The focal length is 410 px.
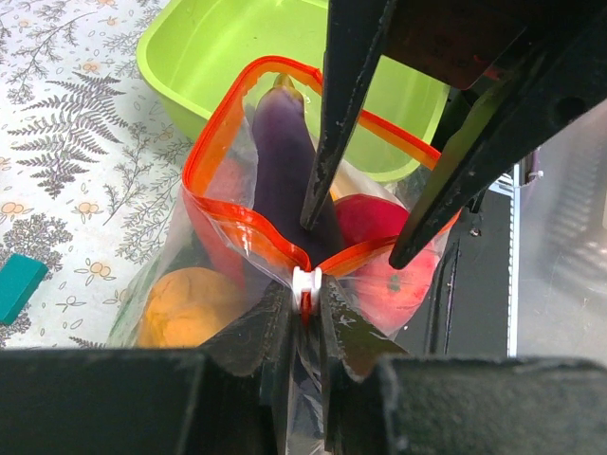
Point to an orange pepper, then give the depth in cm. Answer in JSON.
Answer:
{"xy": [177, 303], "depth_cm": 16.3}

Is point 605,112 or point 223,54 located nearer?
point 223,54

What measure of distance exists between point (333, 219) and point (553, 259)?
0.35 meters

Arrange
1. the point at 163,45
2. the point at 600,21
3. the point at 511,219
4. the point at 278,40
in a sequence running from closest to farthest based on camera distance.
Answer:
the point at 600,21 < the point at 163,45 < the point at 511,219 < the point at 278,40

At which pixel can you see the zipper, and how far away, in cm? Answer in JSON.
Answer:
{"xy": [229, 219], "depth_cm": 12.7}

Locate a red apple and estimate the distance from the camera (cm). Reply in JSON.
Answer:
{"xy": [372, 219], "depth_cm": 21.0}

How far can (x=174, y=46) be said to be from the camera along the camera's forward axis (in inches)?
15.84

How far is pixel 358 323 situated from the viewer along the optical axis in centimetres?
9.5

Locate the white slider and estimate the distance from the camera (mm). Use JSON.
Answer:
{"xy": [306, 282], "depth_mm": 130}

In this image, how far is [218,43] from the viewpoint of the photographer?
48.3 centimetres

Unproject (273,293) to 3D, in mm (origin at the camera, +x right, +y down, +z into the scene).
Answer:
(-9, 19, 120)

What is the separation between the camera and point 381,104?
495mm

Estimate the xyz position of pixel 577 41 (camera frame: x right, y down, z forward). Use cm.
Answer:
(6.4, -4.4, 9.4)

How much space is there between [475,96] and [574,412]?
444mm

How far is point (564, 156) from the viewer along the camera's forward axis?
512mm

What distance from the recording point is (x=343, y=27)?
112 mm

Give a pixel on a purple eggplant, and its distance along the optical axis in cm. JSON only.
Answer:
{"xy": [282, 156], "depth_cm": 18.1}

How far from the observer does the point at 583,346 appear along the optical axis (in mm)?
385

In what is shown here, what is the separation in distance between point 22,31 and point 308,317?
52.0cm

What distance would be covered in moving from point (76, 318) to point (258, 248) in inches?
10.20

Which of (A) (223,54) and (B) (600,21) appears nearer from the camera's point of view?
(B) (600,21)

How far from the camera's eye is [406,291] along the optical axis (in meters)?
0.20
